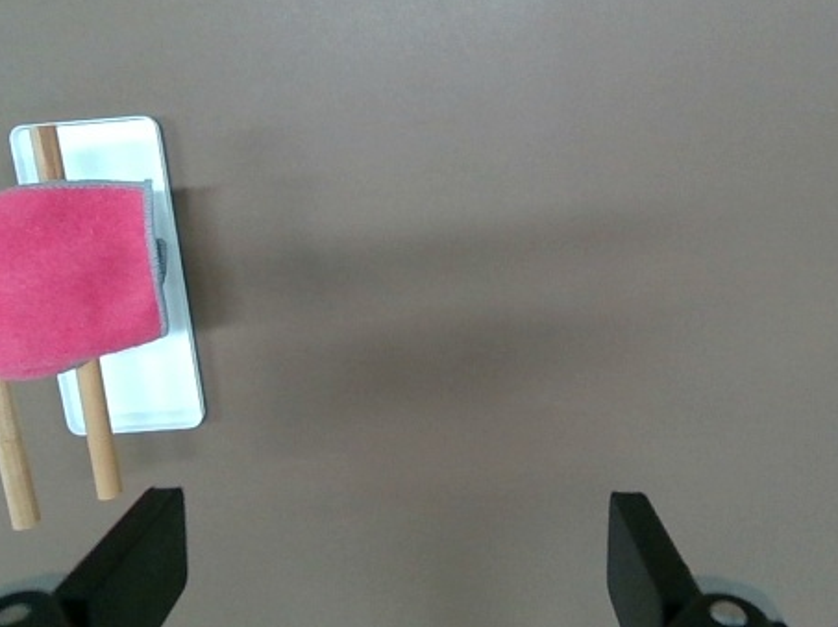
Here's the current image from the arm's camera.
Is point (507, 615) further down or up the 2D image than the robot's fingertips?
down
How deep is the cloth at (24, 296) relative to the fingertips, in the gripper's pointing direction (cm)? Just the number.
20.5
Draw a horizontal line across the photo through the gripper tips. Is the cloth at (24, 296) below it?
no
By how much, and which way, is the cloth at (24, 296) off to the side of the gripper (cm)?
left: 20.8
